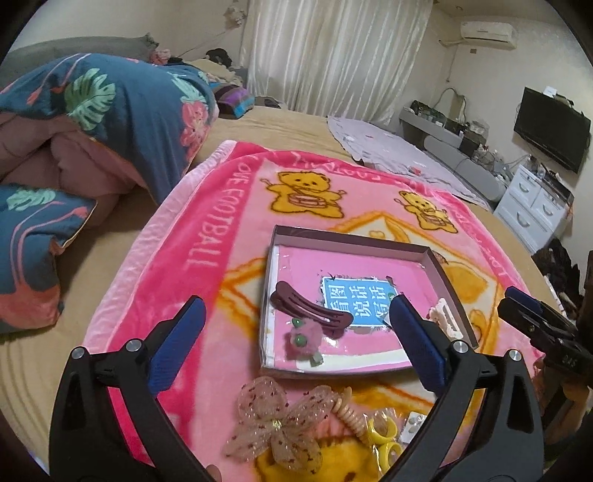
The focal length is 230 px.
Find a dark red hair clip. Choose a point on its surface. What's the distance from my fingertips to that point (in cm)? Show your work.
Where the fingertips would meet: at (295, 295), depth ≈ 13.1 cm
Dark red hair clip: at (311, 310), depth ≈ 27.6 cm
Forward = object depth − fingertip depth = 27.6 − 13.1 = 14.5 cm
Right of the fingertips ≈ 2.0 cm
Down from the fingertips ≈ 5.8 cm
Straight-line distance = √(forward² + right² + down²) = √(14.5² + 2.0² + 5.8²) = 15.7 cm
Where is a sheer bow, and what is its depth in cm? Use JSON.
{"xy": [277, 423], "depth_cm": 15.2}
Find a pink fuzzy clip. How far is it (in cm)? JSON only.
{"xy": [302, 343], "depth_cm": 21.8}
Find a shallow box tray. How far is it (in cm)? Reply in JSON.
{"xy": [441, 271], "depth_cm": 34.8}
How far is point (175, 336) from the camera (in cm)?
7.5
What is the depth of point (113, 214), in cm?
36.2
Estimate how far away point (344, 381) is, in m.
0.215
